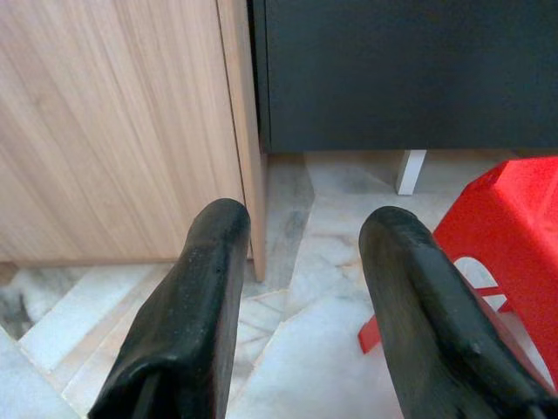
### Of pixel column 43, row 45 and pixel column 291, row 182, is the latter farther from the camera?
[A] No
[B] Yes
B

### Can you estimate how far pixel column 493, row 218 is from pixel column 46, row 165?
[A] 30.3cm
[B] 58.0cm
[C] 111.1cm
B

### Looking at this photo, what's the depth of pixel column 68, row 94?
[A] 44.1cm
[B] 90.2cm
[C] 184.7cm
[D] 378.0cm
A

